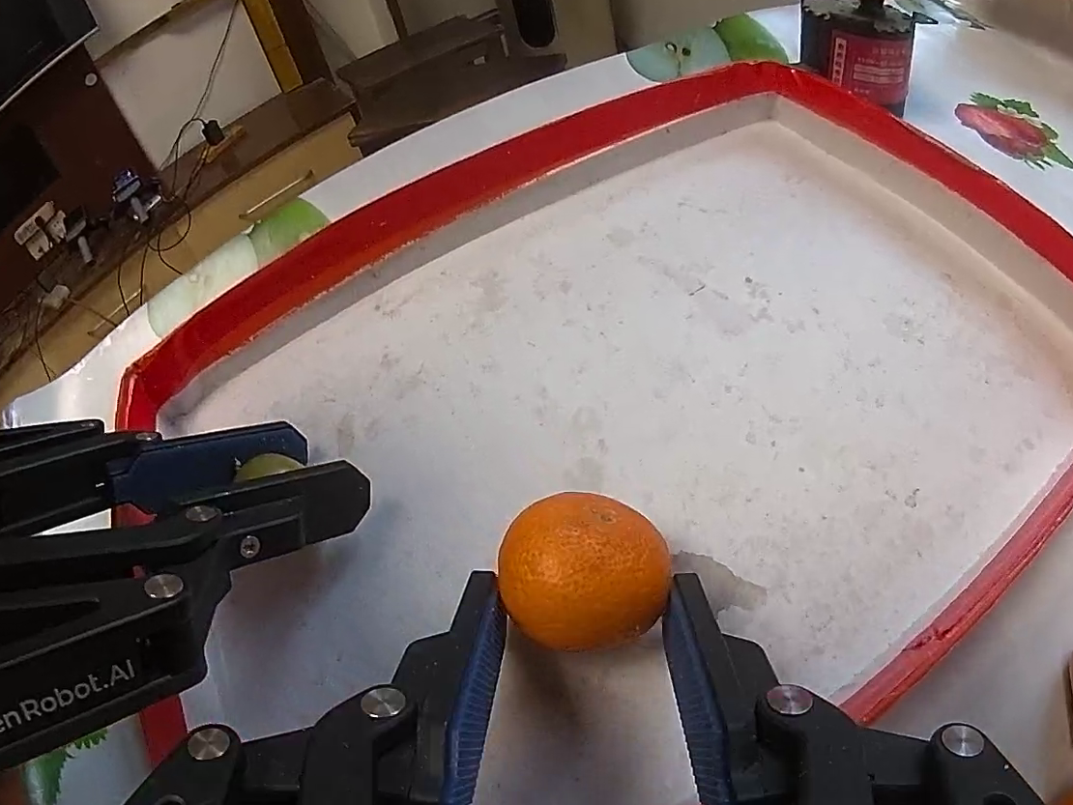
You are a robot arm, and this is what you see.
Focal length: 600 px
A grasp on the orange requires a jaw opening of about 3.4 centimetres.
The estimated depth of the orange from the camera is 10.7 centimetres.
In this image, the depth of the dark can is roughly 20.8 centimetres.
